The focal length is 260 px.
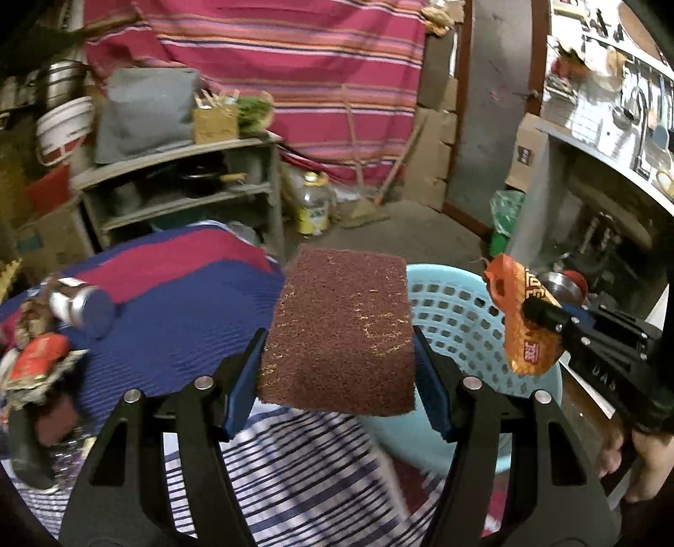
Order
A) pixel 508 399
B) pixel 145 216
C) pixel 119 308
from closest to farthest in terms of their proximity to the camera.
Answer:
pixel 508 399, pixel 119 308, pixel 145 216

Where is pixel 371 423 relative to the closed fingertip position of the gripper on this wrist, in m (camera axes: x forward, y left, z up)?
(0.026, -0.024, -0.073)

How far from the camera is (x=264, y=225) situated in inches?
45.85

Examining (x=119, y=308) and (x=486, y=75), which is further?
(x=486, y=75)

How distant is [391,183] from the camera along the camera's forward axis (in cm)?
161.8

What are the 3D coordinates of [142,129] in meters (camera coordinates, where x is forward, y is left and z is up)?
(0.616, 0.676, 0.482)

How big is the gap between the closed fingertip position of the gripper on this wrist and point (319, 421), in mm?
82

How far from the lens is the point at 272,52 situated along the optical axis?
2.852ft

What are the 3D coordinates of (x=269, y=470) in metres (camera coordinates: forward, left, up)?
(0.132, 0.045, -0.136)

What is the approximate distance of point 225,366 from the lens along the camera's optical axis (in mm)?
80

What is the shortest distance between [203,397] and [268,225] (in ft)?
3.645

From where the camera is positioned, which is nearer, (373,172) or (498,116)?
(498,116)

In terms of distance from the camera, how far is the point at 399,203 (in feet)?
5.672

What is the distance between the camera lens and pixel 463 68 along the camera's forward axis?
1104mm

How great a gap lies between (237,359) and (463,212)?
1737mm

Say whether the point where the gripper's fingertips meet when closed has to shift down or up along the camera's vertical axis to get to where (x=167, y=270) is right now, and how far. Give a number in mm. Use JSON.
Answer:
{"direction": "up", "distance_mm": 32}

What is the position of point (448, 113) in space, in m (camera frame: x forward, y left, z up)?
(1.341, -0.712, 0.990)

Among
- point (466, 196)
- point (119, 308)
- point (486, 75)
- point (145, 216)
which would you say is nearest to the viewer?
point (119, 308)

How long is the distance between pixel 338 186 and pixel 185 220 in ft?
2.795

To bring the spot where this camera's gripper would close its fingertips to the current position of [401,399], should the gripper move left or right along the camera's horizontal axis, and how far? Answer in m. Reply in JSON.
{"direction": "right", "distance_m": 0.024}

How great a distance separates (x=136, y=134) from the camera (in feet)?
2.038

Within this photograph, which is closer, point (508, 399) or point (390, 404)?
point (508, 399)

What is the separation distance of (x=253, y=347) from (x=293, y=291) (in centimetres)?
3.2

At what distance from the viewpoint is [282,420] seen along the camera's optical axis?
164 millimetres

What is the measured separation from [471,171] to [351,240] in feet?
2.917

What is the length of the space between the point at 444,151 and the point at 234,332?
1.699 m

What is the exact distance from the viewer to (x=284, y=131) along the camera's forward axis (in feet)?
3.838
